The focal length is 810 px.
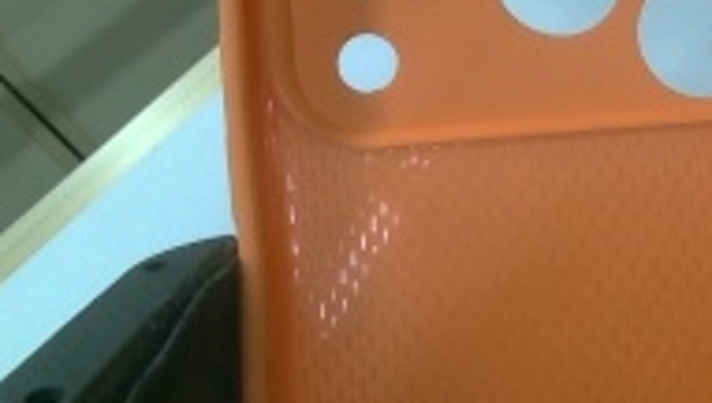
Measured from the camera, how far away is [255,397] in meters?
0.09

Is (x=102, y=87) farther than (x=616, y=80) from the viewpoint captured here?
Yes

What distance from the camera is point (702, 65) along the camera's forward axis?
25.1 cm

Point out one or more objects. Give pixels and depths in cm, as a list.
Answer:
- orange phone case [572,326]: 8.7 cm

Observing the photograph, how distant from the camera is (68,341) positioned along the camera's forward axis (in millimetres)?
73

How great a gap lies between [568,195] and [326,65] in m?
0.03

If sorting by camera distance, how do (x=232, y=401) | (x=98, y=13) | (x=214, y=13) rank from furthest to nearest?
(x=214, y=13), (x=98, y=13), (x=232, y=401)

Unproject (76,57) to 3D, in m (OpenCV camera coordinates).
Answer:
(-0.466, -0.243, 1.480)

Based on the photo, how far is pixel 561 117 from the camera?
0.09 m

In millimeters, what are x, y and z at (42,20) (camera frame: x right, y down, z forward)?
(-503, -295, 1434)

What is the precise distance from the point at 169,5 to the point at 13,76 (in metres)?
0.29

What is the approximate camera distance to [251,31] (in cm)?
9.1

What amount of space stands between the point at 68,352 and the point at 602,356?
0.05 m

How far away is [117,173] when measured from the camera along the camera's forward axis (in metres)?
0.46

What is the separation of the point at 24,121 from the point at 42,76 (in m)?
0.08

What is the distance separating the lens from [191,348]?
79 millimetres

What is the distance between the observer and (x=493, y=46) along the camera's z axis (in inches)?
3.69

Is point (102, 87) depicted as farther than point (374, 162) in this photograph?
Yes
